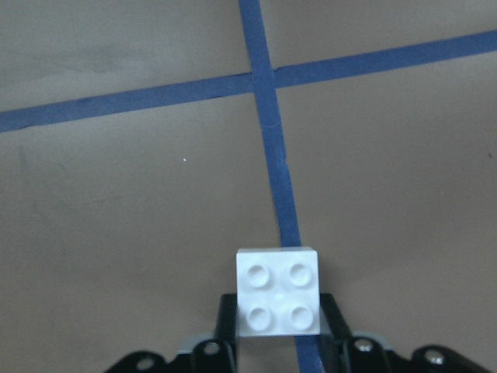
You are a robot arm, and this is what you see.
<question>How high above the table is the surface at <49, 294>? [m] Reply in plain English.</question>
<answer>It's 0.000 m up.</answer>
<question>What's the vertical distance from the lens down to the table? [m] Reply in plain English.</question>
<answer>The camera is at 0.165 m.</answer>
